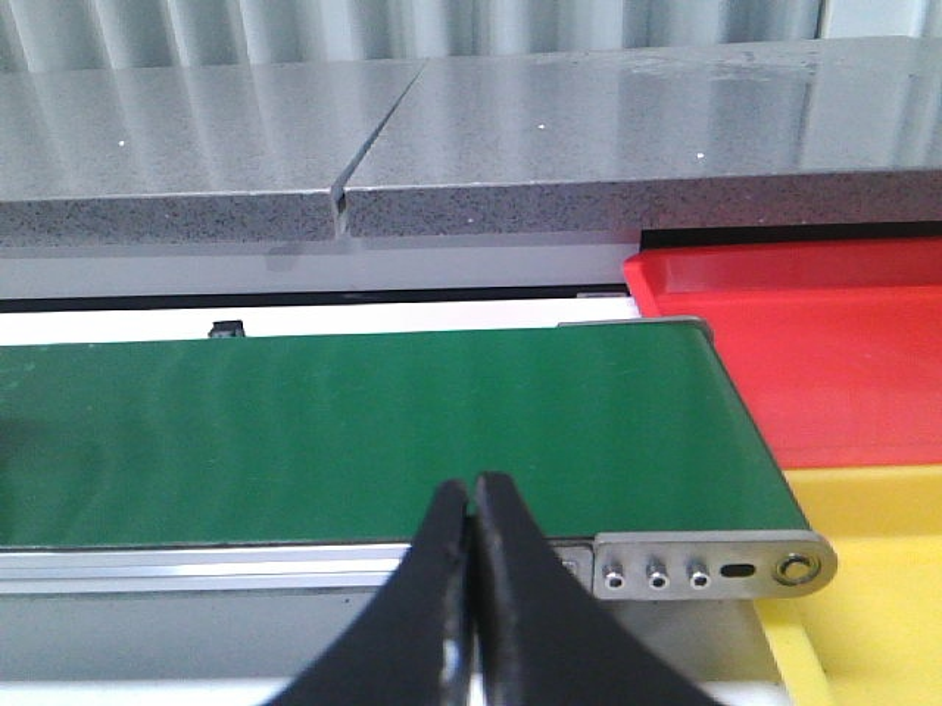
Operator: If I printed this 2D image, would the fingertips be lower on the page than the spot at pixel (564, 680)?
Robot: no
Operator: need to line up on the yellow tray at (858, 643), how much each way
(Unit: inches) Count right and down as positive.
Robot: 5.9, 5.6
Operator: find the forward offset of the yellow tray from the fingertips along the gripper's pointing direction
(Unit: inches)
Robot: 5.1
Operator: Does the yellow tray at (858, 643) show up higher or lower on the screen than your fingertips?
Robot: lower
